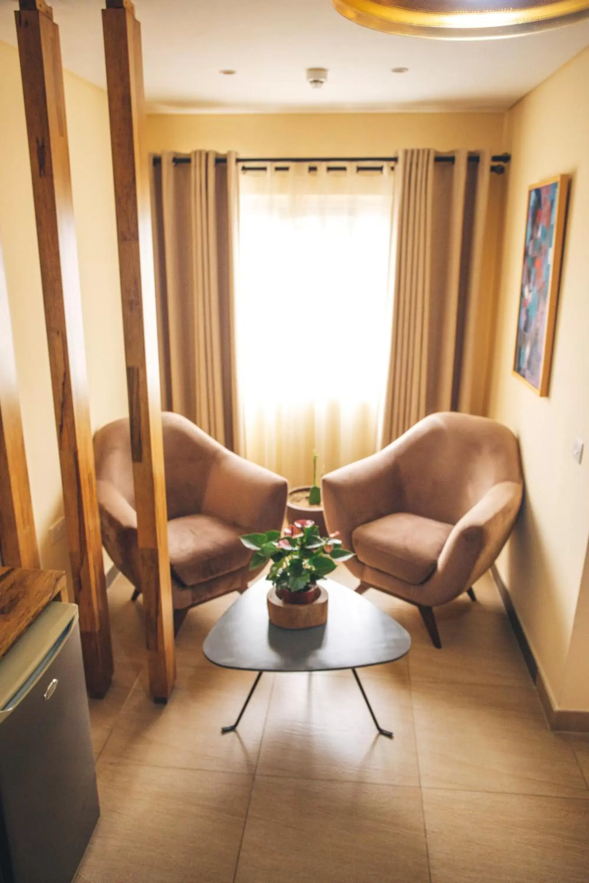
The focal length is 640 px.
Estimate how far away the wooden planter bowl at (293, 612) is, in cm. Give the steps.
Opposite edges: (267, 607), (328, 607)
True size: about 22.0 cm
Apparent size = 328 - 267 = 61 px
Distance from the camera = focal length * true size / apparent size = 640 * 22.0 / 61 = 230.8 cm
